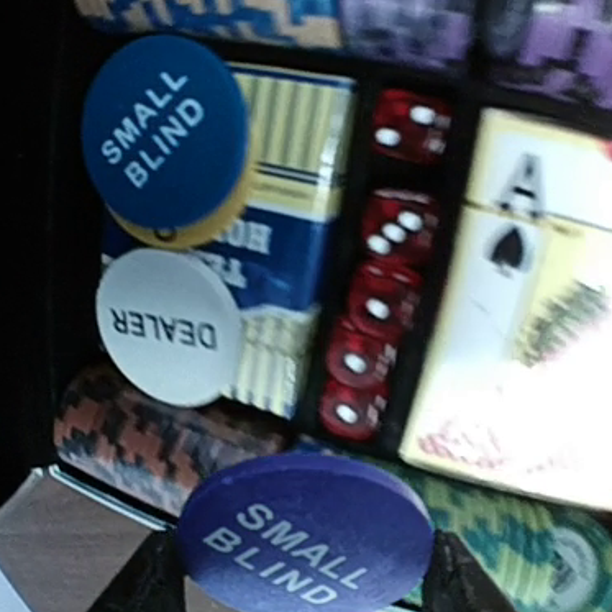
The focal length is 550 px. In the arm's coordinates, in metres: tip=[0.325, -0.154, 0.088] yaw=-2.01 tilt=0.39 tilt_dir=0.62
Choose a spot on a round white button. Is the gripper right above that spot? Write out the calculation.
Round white button: at (169, 315)
Going straight down, the gripper lands at: (303, 561)
Offset right in the picture ≈ -0.055 m
Offset up in the picture ≈ 0.028 m
Picture right, in the arm's axes = (cos(yaw), sin(yaw)) = (cos(-2.01), sin(-2.01)) = (-0.425, -0.905)
Picture up, in the arm's axes = (-sin(yaw), cos(yaw)) = (0.905, -0.425)
Move = offset right * picture right + offset up * picture up = -0.055 * (-0.425, -0.905) + 0.028 * (0.905, -0.425) = (0.049, 0.038) m
Goal = tip + move = (0.325, -0.154) + (0.049, 0.038) = (0.374, -0.116) m
Length of the move = sqrt(0.049^2 + 0.038^2) = 0.062 m
Lined up (within 0.02 m)? 0.062 >= 0.02, so no
